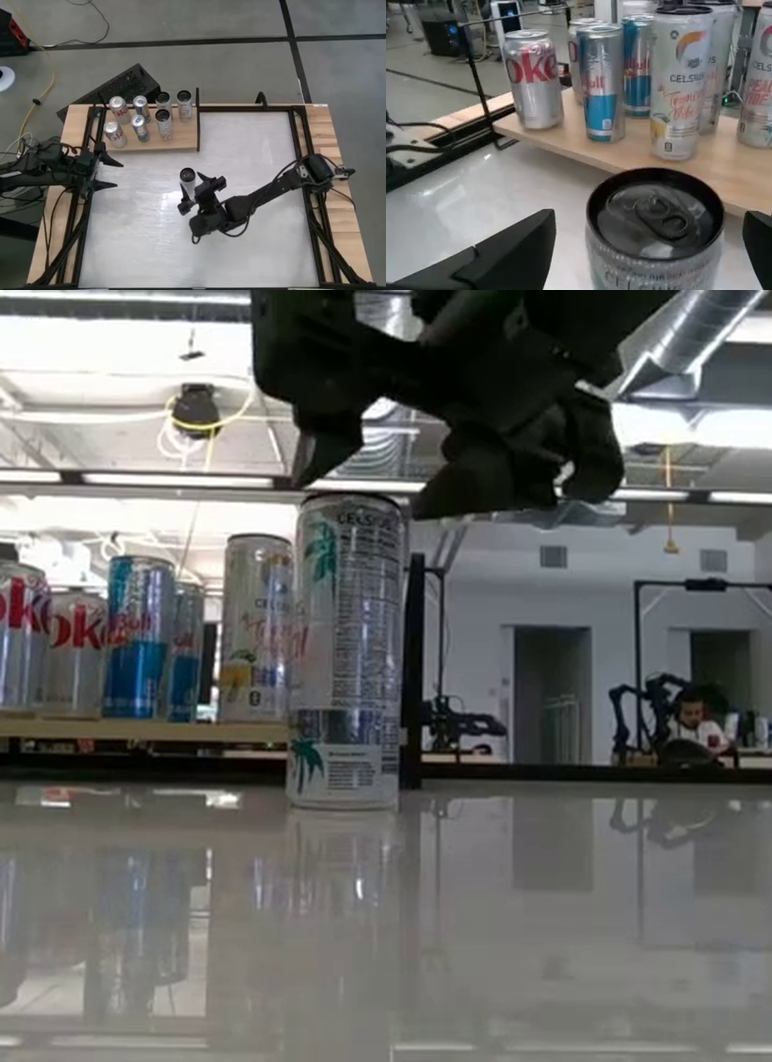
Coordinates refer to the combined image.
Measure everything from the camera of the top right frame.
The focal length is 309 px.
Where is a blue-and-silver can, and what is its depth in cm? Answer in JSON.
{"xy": [600, 82], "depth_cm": 35.1}
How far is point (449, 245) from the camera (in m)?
0.32
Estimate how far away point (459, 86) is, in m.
3.33
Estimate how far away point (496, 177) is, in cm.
42.5
